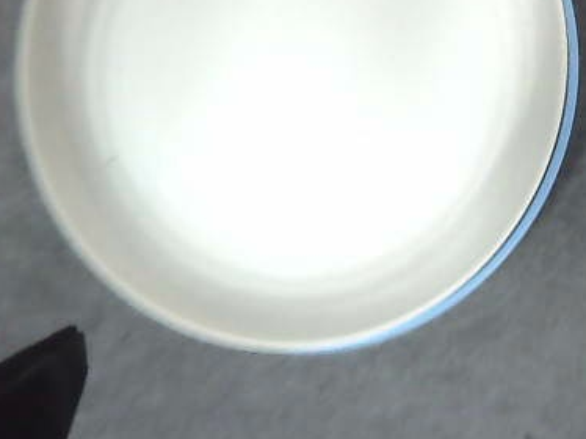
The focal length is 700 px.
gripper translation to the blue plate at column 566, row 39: 7 cm right, 3 cm up and 14 cm forward.
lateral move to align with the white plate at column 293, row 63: 2 cm left.
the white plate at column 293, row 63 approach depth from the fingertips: 18 cm.
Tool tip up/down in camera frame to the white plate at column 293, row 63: Up.
